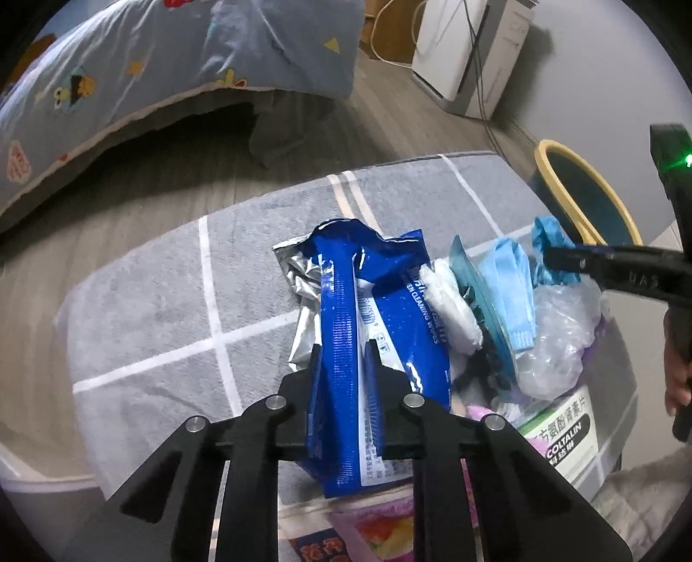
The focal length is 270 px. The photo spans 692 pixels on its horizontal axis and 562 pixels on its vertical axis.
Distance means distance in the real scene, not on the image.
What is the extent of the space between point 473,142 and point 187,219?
2.781 feet

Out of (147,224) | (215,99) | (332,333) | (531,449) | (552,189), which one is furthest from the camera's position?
(147,224)

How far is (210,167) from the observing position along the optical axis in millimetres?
539

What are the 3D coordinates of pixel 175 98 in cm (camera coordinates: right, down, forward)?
(-34.5, -37.8, 35.1)

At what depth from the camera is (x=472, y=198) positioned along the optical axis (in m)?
0.233

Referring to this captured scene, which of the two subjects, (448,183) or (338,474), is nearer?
(338,474)

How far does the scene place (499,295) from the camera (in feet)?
0.464

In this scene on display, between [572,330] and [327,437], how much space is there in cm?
16.6

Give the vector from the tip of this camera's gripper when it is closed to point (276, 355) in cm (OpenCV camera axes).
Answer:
(-4.3, 0.8, 2.7)

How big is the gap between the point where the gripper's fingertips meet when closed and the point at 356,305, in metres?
0.026

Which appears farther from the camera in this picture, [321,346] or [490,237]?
[490,237]

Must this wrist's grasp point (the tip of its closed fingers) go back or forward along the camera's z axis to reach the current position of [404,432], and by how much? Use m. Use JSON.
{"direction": "back", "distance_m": 0.063}

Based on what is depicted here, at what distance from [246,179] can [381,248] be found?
0.496 metres

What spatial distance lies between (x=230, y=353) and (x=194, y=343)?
27 millimetres

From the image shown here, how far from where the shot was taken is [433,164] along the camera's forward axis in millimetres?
247

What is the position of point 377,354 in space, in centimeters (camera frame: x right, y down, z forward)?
(1.3, 2.9, 10.9)

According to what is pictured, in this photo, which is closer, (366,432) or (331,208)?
(366,432)

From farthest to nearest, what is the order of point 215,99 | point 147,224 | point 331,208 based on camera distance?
1. point 147,224
2. point 215,99
3. point 331,208

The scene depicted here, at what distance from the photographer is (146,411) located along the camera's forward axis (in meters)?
0.126

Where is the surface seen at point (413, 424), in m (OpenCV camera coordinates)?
(0.020, 0.042, 0.071)

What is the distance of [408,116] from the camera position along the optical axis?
0.727 meters

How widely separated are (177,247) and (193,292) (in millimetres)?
45

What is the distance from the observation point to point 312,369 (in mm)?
97

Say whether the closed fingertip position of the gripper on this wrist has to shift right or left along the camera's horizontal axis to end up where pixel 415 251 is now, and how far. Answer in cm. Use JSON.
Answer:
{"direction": "right", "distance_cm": 4.0}

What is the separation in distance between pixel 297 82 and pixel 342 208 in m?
0.378

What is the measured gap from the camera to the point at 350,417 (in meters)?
0.100

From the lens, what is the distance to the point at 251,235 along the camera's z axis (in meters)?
0.190
